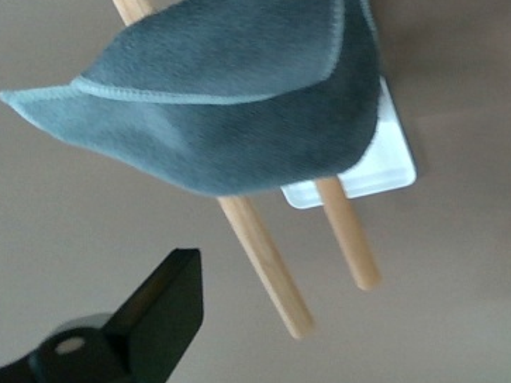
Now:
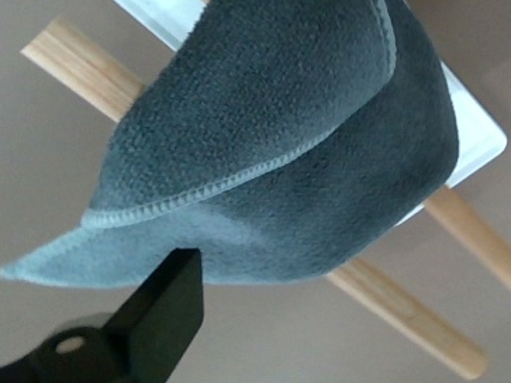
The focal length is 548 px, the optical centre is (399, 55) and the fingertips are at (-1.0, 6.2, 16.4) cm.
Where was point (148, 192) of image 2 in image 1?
[125, 80]
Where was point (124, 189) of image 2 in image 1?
[110, 71]
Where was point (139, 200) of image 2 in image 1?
[117, 83]
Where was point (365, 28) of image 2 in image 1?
[318, 36]
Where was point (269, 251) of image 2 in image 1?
[186, 160]
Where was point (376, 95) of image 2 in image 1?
[310, 86]
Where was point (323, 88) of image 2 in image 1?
[272, 63]
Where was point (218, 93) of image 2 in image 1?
[201, 36]
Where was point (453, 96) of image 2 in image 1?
[383, 122]
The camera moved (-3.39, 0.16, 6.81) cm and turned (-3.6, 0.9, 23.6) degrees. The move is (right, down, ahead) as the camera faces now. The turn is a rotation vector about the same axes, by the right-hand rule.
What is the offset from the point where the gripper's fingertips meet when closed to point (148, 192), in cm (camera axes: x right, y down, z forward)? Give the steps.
Same point in image 1: (125, 80)
Lens distortion: small
Without the rotation = (125, 80) rotated by (3.6, -0.9, -23.6) degrees = (142, 156)
Shift in y = 156 − 192 = -36 px
Pixels from centre = 156 − 55 = 101 px
Depth = (focal length × move down − pixels from centre × move ahead) / shift = (548 × 0.16 − 101 × 6.81) / (-36) = (87.68 − 687.81) / (-36) = -600.13 / (-36) = 16.7 cm
Right of the camera = (x − centre x) × depth / focal length = (148 − 399) × 16.7 / 548 = -7.6 cm
Down from the camera = (y − centre y) × depth / focal length = (192 − 55) × 16.7 / 548 = 4.2 cm
Offset = (right, down, depth) − fingertips = (-7.6, 4.2, 16.7) − (-1.0, 6.2, 16.4) = (-6.6, -2.0, 0.3) cm
Would the fingertips close on that exact spot? no
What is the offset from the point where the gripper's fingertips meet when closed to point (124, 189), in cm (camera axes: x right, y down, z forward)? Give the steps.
Same point in image 1: (110, 71)
Lens distortion: small
Without the rotation = (110, 71) rotated by (3.6, -0.9, -23.6) degrees = (125, 154)
Shift in y = 154 − 189 = -35 px
Pixels from centre = 154 − 55 = 99 px
Depth = (focal length × move down − pixels from centre × move ahead) / shift = (548 × 0.16 − 99 × 6.81) / (-35) = (87.68 − 674.19) / (-35) = -586.51 / (-35) = 16.8 cm
Right of the camera = (x − centre x) × depth / focal length = (124 − 399) × 16.8 / 548 = -8.4 cm
Down from the camera = (y − centre y) × depth / focal length = (189 − 55) × 16.8 / 548 = 4.1 cm
Offset = (right, down, depth) − fingertips = (-8.4, 4.1, 16.8) − (-1.0, 6.2, 16.4) = (-7.4, -2.1, 0.4) cm
Would the fingertips close on that exact spot? no
